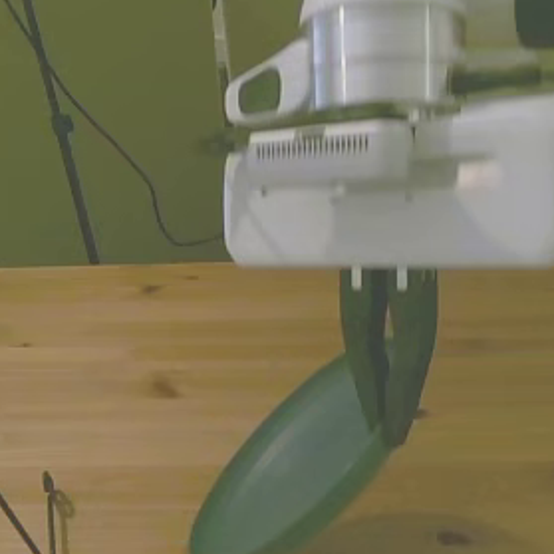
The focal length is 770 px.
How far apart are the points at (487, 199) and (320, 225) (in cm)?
9.5
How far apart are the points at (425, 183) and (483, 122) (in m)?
0.040
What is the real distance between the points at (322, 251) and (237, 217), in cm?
6.1
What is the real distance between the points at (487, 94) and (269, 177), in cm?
13.0
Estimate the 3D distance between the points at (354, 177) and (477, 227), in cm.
7.5
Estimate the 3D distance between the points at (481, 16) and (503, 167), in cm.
13.7
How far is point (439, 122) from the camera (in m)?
0.373
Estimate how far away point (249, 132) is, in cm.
42.6
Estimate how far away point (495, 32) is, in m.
0.455
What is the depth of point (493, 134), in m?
0.359
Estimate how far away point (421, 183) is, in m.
0.381
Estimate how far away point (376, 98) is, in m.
0.375
